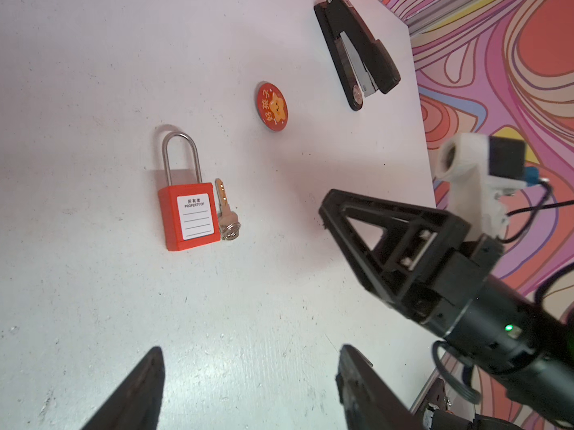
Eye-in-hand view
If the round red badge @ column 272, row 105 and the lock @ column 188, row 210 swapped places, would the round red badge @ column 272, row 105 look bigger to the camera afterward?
Yes
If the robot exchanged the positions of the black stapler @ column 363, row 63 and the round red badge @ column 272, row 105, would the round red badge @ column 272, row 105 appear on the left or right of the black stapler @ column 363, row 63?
Right
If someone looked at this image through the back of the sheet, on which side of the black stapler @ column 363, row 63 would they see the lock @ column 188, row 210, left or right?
Right
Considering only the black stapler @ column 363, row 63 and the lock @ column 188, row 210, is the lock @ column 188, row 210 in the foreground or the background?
The foreground
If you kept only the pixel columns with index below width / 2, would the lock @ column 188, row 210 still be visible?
Yes
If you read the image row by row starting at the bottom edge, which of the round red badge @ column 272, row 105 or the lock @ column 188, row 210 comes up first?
The lock
